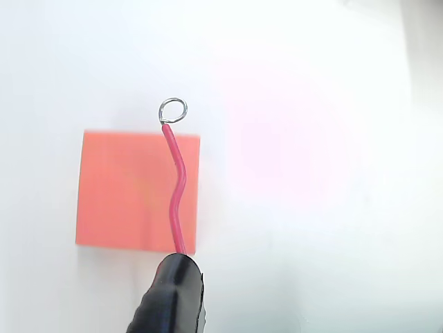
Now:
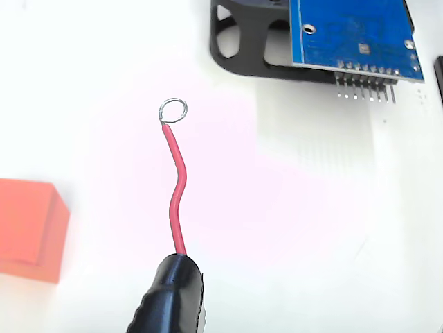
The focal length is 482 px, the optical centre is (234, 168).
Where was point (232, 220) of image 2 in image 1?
[396, 168]
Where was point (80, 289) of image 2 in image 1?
[225, 265]
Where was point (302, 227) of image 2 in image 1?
out of view
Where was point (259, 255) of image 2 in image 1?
[423, 210]
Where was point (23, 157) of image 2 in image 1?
[117, 83]
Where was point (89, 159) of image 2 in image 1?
[216, 85]
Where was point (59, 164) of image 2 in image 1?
[174, 93]
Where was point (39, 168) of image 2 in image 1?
[144, 100]
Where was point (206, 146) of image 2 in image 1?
[360, 73]
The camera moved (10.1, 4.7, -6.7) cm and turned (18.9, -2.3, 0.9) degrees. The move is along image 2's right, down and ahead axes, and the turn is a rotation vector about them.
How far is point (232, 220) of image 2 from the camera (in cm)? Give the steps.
Same point in image 1: (396, 168)
Lens distortion: too large to triangulate
Depth by eye ≈ 30.1 cm
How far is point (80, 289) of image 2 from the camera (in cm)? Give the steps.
Same point in image 1: (225, 265)
Lens distortion: too large to triangulate
Depth by eye ≈ 27.3 cm
